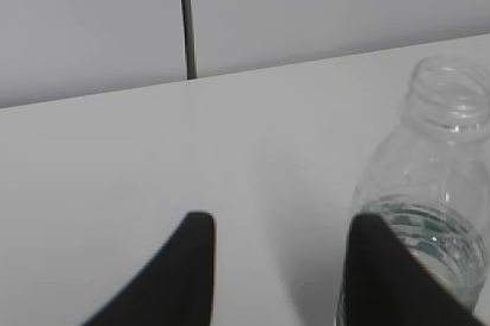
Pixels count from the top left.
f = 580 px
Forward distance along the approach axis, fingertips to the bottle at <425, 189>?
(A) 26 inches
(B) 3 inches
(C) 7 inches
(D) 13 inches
(B)
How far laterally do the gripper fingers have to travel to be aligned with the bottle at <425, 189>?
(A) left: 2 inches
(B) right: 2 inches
(B)
